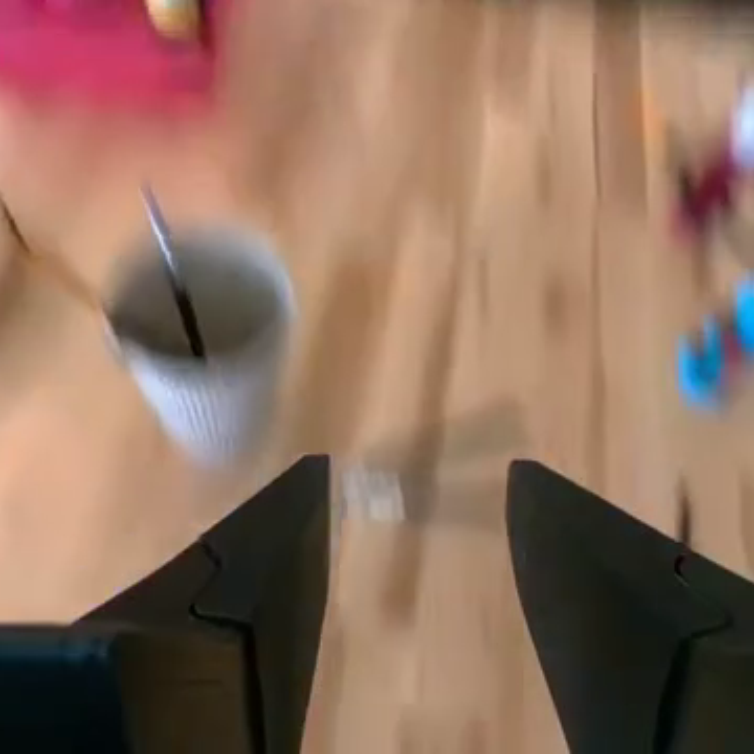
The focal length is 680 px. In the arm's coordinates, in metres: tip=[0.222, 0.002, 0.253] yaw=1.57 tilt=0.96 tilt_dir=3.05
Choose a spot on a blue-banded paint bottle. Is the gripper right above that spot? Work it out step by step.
Blue-banded paint bottle: pixel (748, 334)
Going straight down, the gripper lands at: (313, 726)
Gap right in the picture ~ 0.232 m
Gap up in the picture ~ 0.192 m
Picture right, in the arm's axes = (cos(yaw), sin(yaw)) = (cos(1.57), sin(1.57)) = (0.001, 1.000)
Picture up, in the arm's axes = (-sin(yaw), cos(yaw)) = (-1.000, 0.001)
Move = gap right * picture right + gap up * picture up = 0.232 * (0.001, 1.000) + 0.192 * (-1.000, 0.001) = (-0.192, 0.232) m
Goal = tip + move = (0.222, 0.002) + (-0.192, 0.232) = (0.030, 0.234) m
Length of the move = sqrt((-0.192)**2 + 0.232**2) = 0.301 m
Lined up (within 0.02 m)? 0.301 >= 0.02, so no
